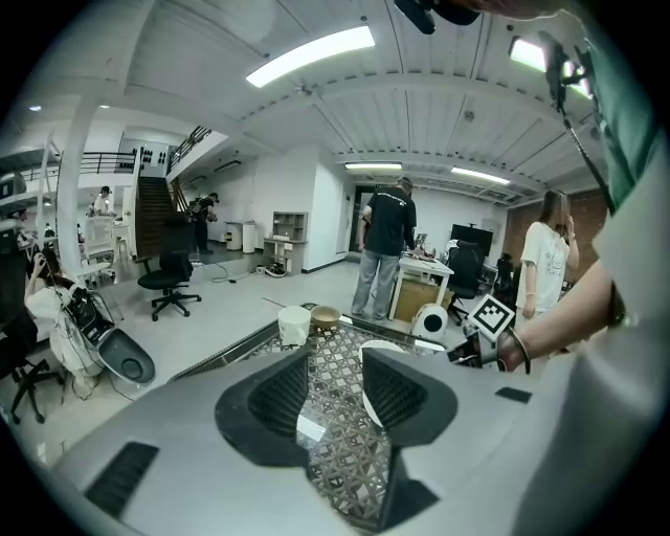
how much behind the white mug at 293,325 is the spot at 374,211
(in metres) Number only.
1.05

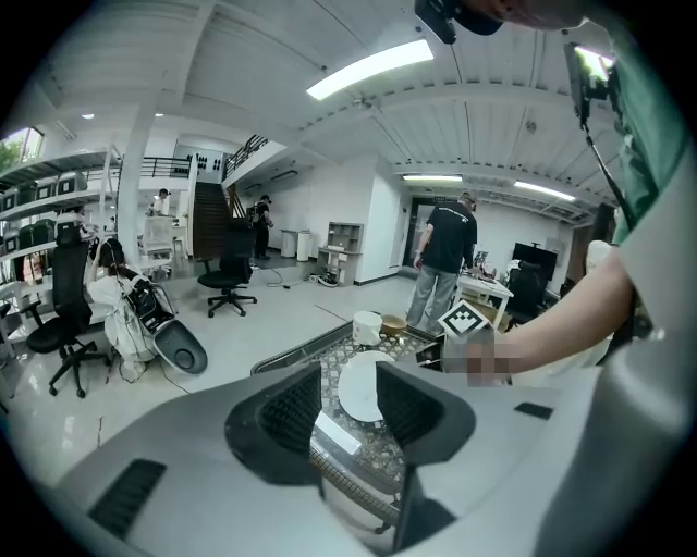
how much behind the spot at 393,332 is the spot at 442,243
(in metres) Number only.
0.78

